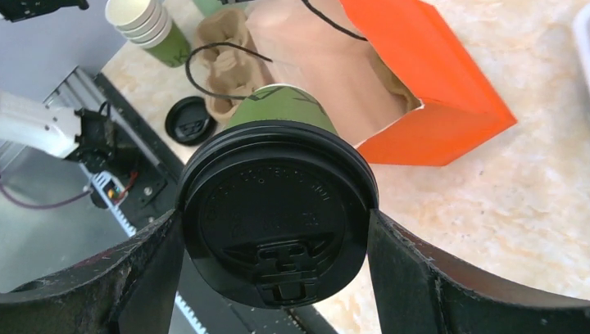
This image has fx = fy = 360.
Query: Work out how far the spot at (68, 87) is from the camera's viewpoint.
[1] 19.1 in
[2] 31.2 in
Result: [2]
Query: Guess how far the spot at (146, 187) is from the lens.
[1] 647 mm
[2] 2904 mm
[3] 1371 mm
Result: [1]
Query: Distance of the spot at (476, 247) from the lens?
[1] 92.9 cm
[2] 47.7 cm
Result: [2]
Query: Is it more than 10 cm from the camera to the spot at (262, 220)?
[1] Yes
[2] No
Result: [1]
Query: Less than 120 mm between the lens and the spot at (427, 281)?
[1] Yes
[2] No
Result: [1]
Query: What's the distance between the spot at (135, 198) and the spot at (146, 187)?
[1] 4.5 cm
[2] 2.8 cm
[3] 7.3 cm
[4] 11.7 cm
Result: [2]
